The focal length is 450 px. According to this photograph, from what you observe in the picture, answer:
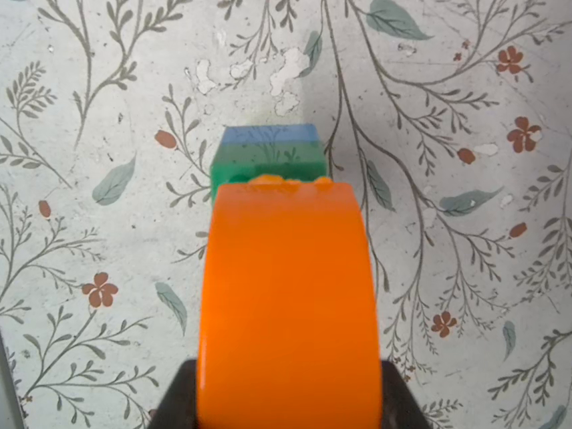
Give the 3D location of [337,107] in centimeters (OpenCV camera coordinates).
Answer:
(2.5, -4.9, 21.2)

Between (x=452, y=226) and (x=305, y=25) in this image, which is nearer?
(x=305, y=25)

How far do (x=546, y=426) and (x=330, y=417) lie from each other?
10.69 inches

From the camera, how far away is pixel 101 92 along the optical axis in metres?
0.206

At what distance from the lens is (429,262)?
0.247 meters

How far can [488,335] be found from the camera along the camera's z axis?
0.873 feet

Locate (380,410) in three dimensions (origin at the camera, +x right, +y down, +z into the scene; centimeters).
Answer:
(1.7, 3.1, 8.5)

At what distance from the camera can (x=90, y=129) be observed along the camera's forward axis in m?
0.213

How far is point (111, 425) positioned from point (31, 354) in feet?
0.198

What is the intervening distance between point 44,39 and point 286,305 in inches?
7.13

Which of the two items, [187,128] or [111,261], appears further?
[111,261]

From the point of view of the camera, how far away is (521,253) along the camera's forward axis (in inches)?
9.68

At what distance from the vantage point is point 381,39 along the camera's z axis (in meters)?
0.199

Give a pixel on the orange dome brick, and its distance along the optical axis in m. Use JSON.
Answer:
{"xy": [289, 295], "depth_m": 0.083}

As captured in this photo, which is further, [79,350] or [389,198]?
[79,350]

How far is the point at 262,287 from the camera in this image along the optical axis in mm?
84

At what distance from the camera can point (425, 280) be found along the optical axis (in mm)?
251

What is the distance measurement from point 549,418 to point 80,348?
276 mm
